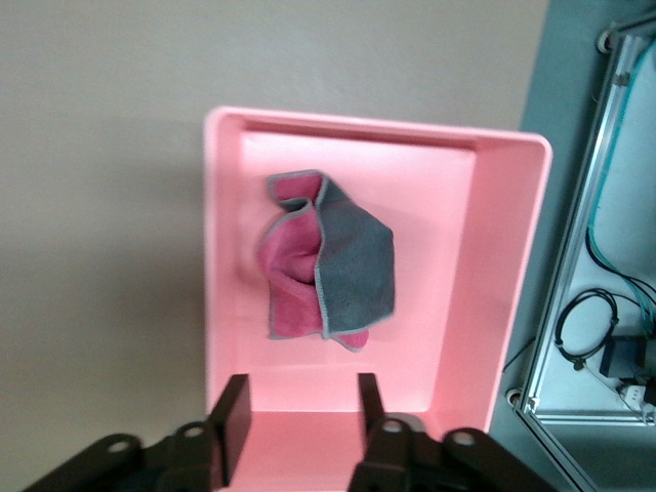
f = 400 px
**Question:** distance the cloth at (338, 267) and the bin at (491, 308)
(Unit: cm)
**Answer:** It comes to 14 centimeters.

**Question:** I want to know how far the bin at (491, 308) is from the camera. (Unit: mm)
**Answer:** I'd estimate 351 millimeters.

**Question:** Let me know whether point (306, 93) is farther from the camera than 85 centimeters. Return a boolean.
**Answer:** false

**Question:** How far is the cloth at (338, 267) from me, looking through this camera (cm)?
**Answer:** Roughly 35 centimeters.

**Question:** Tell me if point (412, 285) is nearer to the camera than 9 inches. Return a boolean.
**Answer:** false

